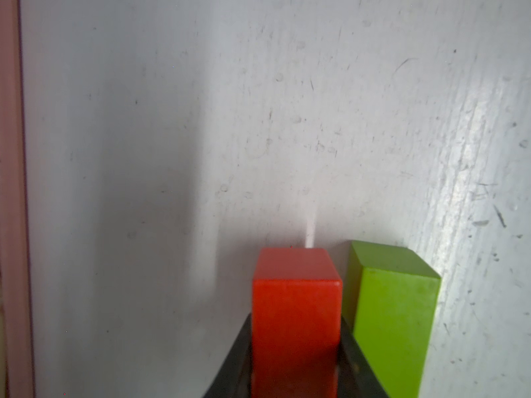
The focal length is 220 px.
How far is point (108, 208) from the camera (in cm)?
12.7
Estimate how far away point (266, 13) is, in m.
0.106
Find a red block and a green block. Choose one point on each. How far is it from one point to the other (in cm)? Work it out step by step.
Red block: at (296, 315), depth ≈ 7.5 cm
Green block: at (391, 286), depth ≈ 8.5 cm
Offset in the image plane ≈ 3.6 cm
Depth offset = 8.5 − 7.5 = 1.0 cm
Distance = √(offset in the image plane² + depth offset²) = √(3.6² + 1.0²) = 3.7 cm
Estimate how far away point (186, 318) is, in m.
0.130
